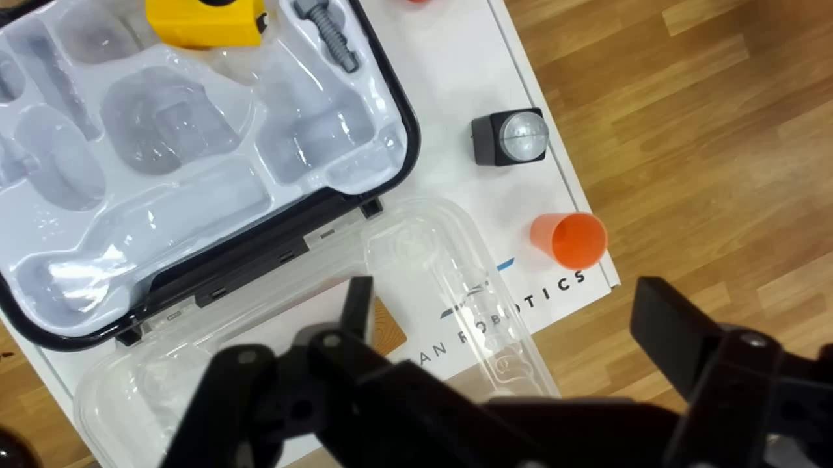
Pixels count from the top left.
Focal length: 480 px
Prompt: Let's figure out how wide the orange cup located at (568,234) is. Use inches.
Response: The orange cup located at (568,234): about 1.5 inches.

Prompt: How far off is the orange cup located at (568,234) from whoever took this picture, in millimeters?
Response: Around 332 millimeters.

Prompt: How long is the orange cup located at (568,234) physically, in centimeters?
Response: Somewhere around 5.6 centimeters.

